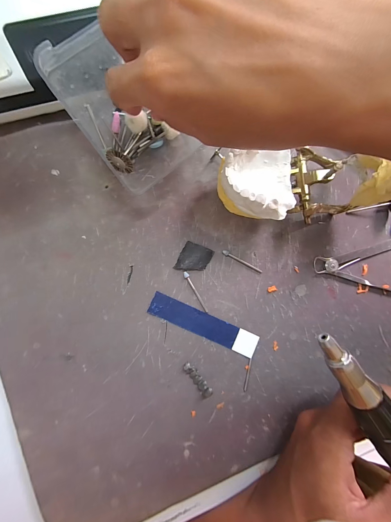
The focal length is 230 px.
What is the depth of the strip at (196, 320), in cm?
21.3
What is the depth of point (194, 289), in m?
0.213
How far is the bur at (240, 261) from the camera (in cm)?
22.2
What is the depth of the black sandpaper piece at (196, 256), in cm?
21.8
